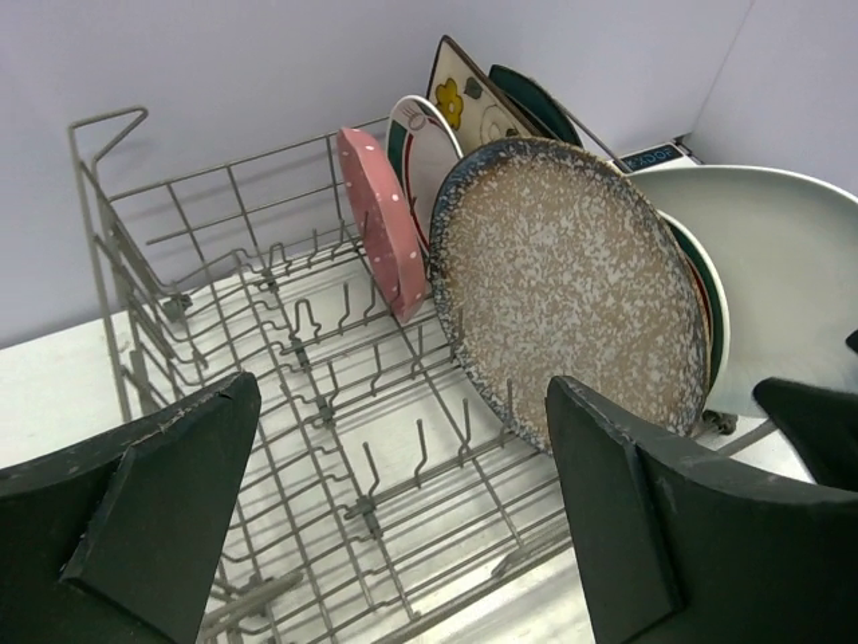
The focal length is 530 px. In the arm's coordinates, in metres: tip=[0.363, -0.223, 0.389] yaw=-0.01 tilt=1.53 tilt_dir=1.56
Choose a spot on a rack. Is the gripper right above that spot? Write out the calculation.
Rack: pixel (392, 506)
Spot straight below the gripper: (408, 609)
Gap right in the picture ~ -0.017 m
Gap up in the picture ~ 0.085 m
Picture right, in the arm's axes = (cos(yaw), sin(yaw)) = (cos(-0.01), sin(-0.01)) = (1.000, -0.010)
Picture up, in the arm's axes = (-sin(yaw), cos(yaw)) = (0.010, 1.000)
Move = gap right * picture right + gap up * picture up = -0.017 * (1.000, -0.010) + 0.085 * (0.010, 1.000) = (-0.016, 0.085) m
Target = tip + move = (0.363, -0.223) + (-0.016, 0.085) = (0.347, -0.138) m
Length of the move = sqrt((-0.016)**2 + 0.085**2) = 0.086 m
Lined up (within 0.02 m)? 0.086 >= 0.02, so no
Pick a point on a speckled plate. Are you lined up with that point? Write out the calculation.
Speckled plate: pixel (565, 275)
Spot straight below the gripper: (408, 609)
Gap right in the picture ~ 0.112 m
Gap up in the picture ~ 0.188 m
Picture right, in the arm's axes = (cos(yaw), sin(yaw)) = (cos(-0.01), sin(-0.01)) = (1.000, -0.010)
Picture up, in the arm's axes = (-sin(yaw), cos(yaw)) = (0.010, 1.000)
Move = gap right * picture right + gap up * picture up = 0.112 * (1.000, -0.010) + 0.188 * (0.010, 1.000) = (0.114, 0.187) m
Target = tip + move = (0.363, -0.223) + (0.114, 0.187) = (0.477, -0.036) m
Length of the move = sqrt(0.114**2 + 0.187**2) = 0.219 m
Lined up (within 0.02 m)? 0.219 >= 0.02, so no
